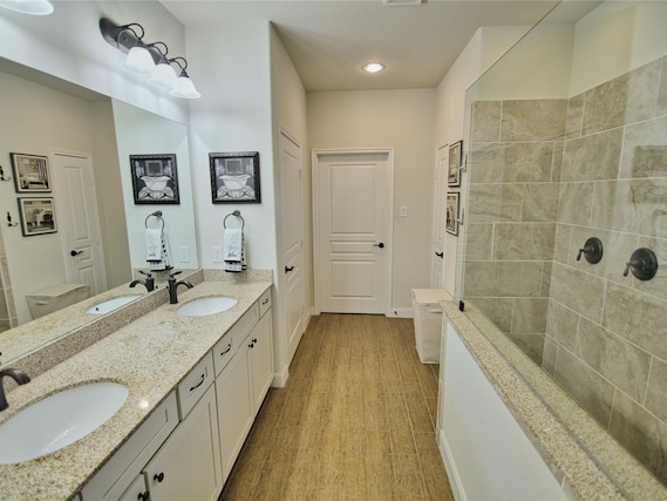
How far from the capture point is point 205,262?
241 centimetres

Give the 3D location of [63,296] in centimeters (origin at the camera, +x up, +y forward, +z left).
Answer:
(-20, 136, 118)

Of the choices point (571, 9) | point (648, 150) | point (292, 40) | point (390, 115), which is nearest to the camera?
point (648, 150)

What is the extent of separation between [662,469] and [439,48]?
9.42 ft

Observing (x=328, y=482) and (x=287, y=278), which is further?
(x=287, y=278)

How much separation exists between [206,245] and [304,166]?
158 centimetres

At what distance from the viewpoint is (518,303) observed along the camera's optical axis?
2159mm

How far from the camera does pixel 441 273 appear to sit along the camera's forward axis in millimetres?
3331

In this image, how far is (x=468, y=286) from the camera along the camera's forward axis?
205 centimetres

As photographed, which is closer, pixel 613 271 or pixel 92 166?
pixel 92 166

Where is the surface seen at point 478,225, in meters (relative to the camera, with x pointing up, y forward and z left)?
(0.17, 2.24, -1.02)

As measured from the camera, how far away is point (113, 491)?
87cm

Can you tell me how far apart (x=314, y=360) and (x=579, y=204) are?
7.75 feet

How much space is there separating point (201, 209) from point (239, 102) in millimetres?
816

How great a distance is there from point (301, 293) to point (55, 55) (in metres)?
2.55

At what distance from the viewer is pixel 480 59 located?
91.0 inches

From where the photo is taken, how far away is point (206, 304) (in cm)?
212

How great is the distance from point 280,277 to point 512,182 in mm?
1774

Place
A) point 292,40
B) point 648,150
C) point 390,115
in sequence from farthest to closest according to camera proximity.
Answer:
point 390,115 > point 292,40 > point 648,150

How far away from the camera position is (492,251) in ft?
7.13

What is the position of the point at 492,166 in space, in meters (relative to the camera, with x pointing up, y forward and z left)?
(0.58, 2.18, -1.09)

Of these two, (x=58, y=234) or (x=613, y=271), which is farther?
(x=613, y=271)

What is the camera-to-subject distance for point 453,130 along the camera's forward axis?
286 centimetres
